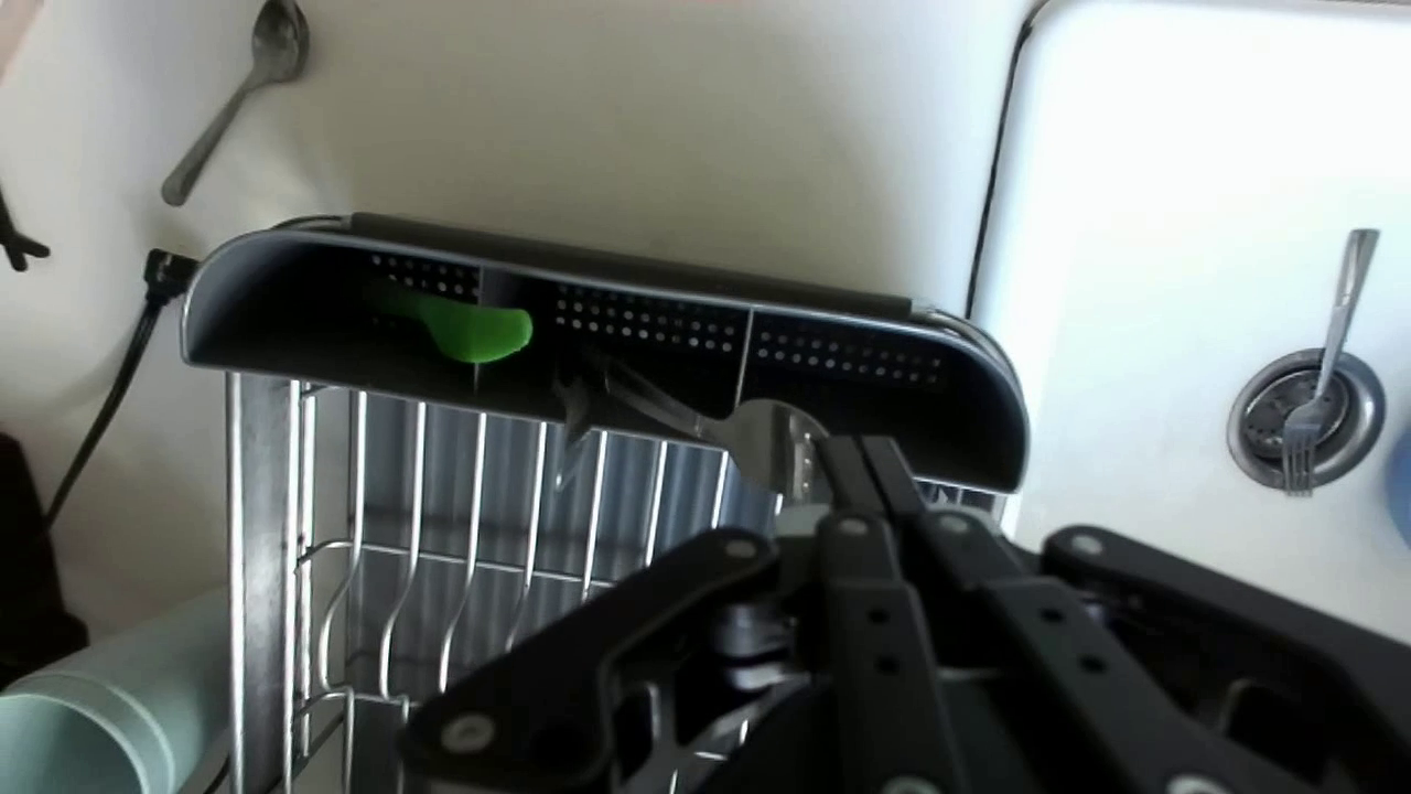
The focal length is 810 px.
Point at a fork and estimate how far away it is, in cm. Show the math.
Pixel: (1305, 420)
Endpoints: (1288, 494), (1357, 229)
Apparent size = sqrt((1357 - 1288)^2 + (494 - 229)^2) = 274 px
Actual size ≈ 20.4 cm
Depth = focal length * actual size / apparent size = 810 * 20.4 / 274 = 60.3 cm
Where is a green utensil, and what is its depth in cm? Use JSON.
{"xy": [482, 334], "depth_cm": 28.2}
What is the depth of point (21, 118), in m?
0.425
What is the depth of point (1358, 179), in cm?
56.5
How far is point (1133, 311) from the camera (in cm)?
60.1
